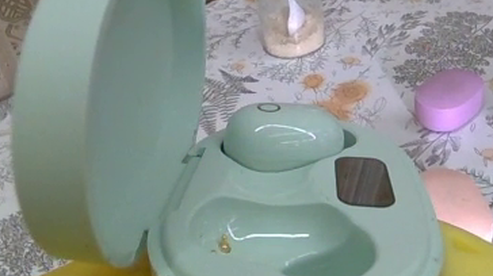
[request] Estimate, in the real 3D scene, the distance from the seated earbud @ (279, 137) to the lilac case @ (450, 99). (in mm) A rough figure will do. Write numbers in words.
[reply] Three hundred twenty-two millimetres
[request] real length of the seated earbud @ (279, 137)? (in mm) A rough figure will do. Write numbers in words.
[reply] Twenty millimetres
[request] Which one's further back, the seated earbud @ (279, 137) or the lilac case @ (450, 99)?
[reply] The lilac case
